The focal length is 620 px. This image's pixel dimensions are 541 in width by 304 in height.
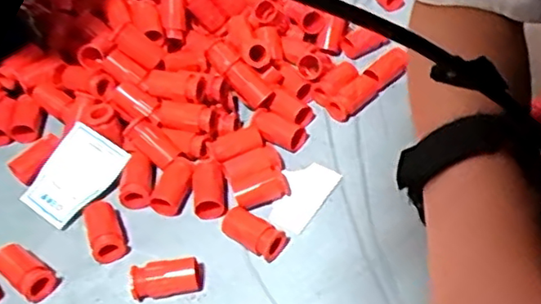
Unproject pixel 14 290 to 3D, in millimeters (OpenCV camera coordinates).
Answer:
(-186, 101, 466)

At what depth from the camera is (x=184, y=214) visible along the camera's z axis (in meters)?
0.503

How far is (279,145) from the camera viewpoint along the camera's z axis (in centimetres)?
53.6

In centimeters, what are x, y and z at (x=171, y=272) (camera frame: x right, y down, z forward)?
(-6.9, 8.5, 44.2)

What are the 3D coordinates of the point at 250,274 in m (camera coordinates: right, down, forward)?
(-0.014, 0.089, 0.455)

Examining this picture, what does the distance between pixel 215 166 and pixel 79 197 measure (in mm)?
118

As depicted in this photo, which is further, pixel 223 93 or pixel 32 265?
pixel 223 93

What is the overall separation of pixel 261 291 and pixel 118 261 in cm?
11.5

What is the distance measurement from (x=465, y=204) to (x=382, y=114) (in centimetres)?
30.4

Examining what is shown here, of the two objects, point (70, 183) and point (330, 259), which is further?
point (70, 183)

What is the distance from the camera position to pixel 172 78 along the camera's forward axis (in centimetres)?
53.6

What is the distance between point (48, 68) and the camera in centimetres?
59.8

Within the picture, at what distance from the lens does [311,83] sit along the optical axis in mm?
564

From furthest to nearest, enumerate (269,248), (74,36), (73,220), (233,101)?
(74,36) → (233,101) → (73,220) → (269,248)

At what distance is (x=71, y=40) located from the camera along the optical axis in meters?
0.643

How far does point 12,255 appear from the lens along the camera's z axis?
1.532 ft

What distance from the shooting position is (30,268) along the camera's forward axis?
457mm

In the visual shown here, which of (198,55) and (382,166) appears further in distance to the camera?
(198,55)

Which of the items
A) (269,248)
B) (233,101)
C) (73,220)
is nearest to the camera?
(269,248)

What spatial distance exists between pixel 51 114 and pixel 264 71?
21.1cm

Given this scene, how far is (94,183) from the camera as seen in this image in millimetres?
527

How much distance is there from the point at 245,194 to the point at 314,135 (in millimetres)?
95

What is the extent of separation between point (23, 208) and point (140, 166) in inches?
4.21
